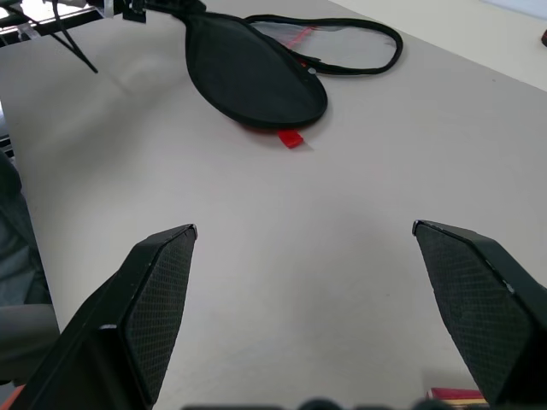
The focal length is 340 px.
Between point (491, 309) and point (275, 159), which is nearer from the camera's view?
point (491, 309)

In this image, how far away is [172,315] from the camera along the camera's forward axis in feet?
0.264

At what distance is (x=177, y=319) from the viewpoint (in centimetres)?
8.4

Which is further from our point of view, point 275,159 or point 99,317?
point 275,159

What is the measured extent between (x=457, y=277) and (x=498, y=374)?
2.2 cm

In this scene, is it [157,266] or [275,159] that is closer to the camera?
[157,266]

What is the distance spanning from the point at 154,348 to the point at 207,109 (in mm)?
389

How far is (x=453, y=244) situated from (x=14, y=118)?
55.4cm

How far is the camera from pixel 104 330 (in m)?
0.057

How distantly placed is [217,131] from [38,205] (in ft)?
0.690

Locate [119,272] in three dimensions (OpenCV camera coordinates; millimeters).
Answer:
(-31, 14, 70)

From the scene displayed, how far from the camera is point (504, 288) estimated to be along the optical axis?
2.53 inches

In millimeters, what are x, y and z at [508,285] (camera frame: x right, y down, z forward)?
(47, 16, 64)

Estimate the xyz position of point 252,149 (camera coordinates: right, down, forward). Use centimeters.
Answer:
(-1.6, -6.0, 36.9)

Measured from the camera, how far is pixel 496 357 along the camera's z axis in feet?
0.218

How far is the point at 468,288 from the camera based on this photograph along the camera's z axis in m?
0.075

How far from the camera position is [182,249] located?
0.093 metres

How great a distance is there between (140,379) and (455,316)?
0.073 meters

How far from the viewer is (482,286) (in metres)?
0.070

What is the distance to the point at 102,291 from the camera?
0.065 m

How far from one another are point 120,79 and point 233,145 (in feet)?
0.752
